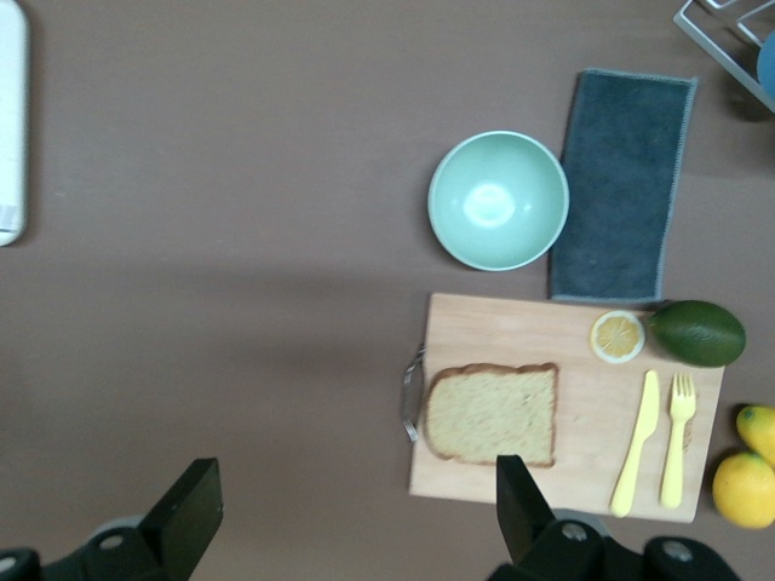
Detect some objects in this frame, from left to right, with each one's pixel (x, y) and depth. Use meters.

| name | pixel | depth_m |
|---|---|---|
| bread slice | [480, 413] | 0.511 |
| mint green bowl | [499, 201] | 0.493 |
| wooden cutting board | [598, 401] | 0.521 |
| yellow lemon | [618, 337] | 0.508 |
| yellow knife | [621, 501] | 0.532 |
| dark blue cloth | [621, 157] | 0.489 |
| yellow fork | [683, 393] | 0.513 |
| green avocado | [699, 333] | 0.448 |
| yellow lemon | [744, 483] | 0.497 |

